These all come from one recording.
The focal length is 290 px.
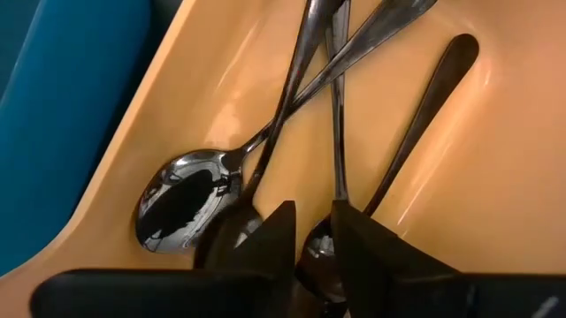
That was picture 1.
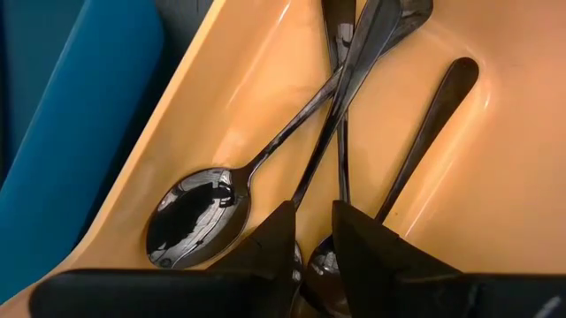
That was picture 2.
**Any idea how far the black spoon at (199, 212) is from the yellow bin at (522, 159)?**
0.149 m

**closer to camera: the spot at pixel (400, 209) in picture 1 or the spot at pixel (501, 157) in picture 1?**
the spot at pixel (501, 157) in picture 1

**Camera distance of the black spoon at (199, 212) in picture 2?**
0.135 m

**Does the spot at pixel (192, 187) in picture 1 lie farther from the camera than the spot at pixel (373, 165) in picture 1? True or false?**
false

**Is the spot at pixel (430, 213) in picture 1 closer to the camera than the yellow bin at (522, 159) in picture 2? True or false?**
false

